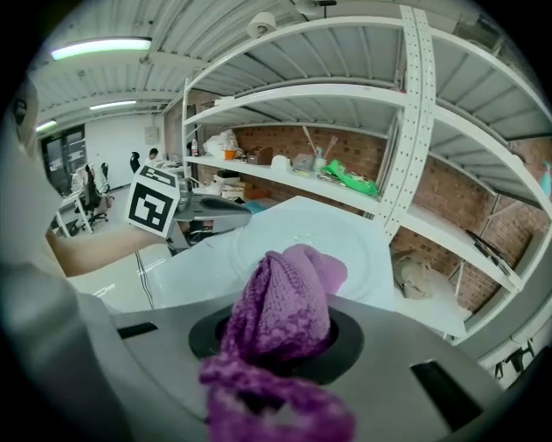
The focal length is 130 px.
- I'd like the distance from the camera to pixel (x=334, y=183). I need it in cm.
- ~56.9 cm.
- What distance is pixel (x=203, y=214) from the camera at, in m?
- ~0.180 m.
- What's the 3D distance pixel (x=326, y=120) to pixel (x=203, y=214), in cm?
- ~117.3 cm.
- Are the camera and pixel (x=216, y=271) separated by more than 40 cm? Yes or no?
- No.
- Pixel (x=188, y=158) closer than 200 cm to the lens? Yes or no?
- Yes.
